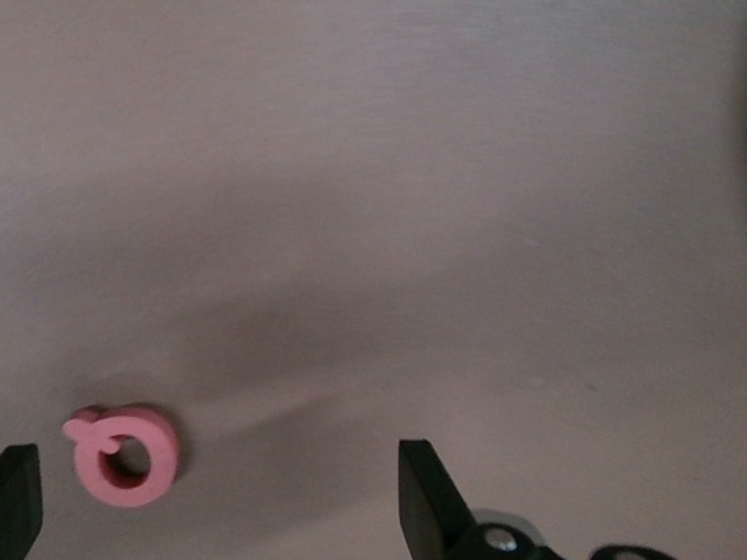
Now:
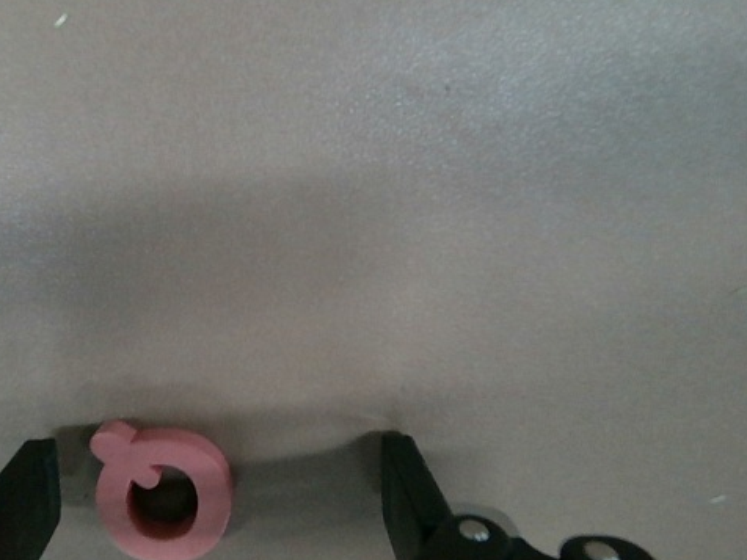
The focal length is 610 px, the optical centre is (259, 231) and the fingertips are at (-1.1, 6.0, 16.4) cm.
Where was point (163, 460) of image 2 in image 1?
[122, 431]
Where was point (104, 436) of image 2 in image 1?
[73, 422]
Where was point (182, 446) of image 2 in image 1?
[137, 420]
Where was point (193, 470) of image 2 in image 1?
[146, 437]
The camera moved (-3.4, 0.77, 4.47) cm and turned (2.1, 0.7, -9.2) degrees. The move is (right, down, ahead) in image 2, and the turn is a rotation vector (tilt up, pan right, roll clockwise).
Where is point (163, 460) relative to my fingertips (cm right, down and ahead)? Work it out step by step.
Match in image 1: (122, 431)
Lens distortion: small
Without the rotation = (122, 431) rotated by (-2.1, -0.7, 9.2) degrees = (80, 431)
Disparity in x = 80 - 163 = -83 px
Pixels from centre = 80 - 259 = -179 px
Depth = (focal length · move right - pixels from centre · move ahead) / disparity = (610 · (-3.4) - (-179) · 4.47) / (-83) = (-2074 - (-800.13)) / (-83) = -1273.87 / (-83) = 15.3 cm
Right of the camera = (x - centre x) · depth / focal length = (163 - 259) · 15.3 / 610 = -2.4 cm
Down from the camera = (y - centre y) · depth / focal length = (460 - 231) · 15.3 / 610 = 5.7 cm
Offset = (right, down, depth) - fingertips = (-2.4, 5.7, 15.3) - (-1.1, 6.0, 16.4) = (-1.3, -0.3, -1.1) cm
Between the fingers? yes
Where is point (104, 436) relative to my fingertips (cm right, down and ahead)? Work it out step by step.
Match in image 1: (73, 422)
Lens distortion: small
Without the rotation = (73, 422) rotated by (-2.1, -0.7, 9.2) degrees = (32, 414)
Disparity in x = 32 - 104 = -72 px
Pixels from centre = 32 - 259 = -227 px
Depth = (focal length · move right - pixels from centre · move ahead) / disparity = (610 · (-3.4) - (-227) · 4.47) / (-72) = (-2074 - (-1014.69)) / (-72) = -1059.31 / (-72) = 14.7 cm
Right of the camera = (x - centre x) · depth / focal length = (104 - 259) · 14.7 / 610 = -3.7 cm
Down from the camera = (y - centre y) · depth / focal length = (436 - 231) · 14.7 / 610 = 4.9 cm
Offset = (right, down, depth) - fingertips = (-3.7, 4.9, 14.7) - (-1.1, 6.0, 16.4) = (-2.6, -1.1, -1.7) cm
Between the fingers? maybe
